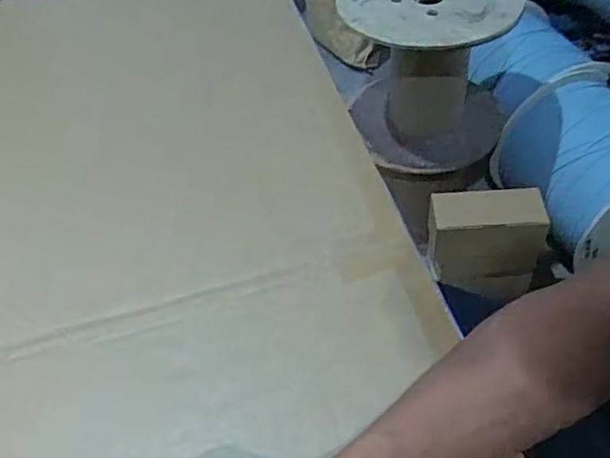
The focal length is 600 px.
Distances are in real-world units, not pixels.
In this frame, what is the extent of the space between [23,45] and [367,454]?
2.620 ft

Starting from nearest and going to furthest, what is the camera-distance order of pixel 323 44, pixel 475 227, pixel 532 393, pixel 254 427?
pixel 532 393 < pixel 254 427 < pixel 475 227 < pixel 323 44

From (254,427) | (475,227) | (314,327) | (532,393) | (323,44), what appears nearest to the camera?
(532,393)

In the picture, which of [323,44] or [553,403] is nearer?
[553,403]

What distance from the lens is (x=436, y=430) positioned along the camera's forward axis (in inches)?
13.63

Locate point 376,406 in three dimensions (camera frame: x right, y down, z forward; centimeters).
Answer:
(5.2, 12.9, 43.7)

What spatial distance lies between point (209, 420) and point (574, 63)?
1228mm

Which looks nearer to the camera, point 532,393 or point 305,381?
point 532,393

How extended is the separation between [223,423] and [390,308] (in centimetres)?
15.6

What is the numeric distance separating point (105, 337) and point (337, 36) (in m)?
1.614

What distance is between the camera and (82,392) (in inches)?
17.72

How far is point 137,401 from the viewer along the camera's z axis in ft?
1.460

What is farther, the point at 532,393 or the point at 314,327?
the point at 314,327

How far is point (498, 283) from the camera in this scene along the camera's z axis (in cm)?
125.5

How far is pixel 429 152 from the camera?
1229mm

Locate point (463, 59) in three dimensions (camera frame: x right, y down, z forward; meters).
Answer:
(0.331, -0.354, 1.244)

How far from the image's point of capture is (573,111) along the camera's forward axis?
126.4 cm

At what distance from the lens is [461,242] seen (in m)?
1.158

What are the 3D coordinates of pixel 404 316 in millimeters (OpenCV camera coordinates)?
(79, 69, 478)

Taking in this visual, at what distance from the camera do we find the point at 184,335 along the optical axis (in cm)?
47.9

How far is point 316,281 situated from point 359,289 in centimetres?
3.6

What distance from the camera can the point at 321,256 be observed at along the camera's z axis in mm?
519

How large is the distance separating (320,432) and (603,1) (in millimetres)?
1772
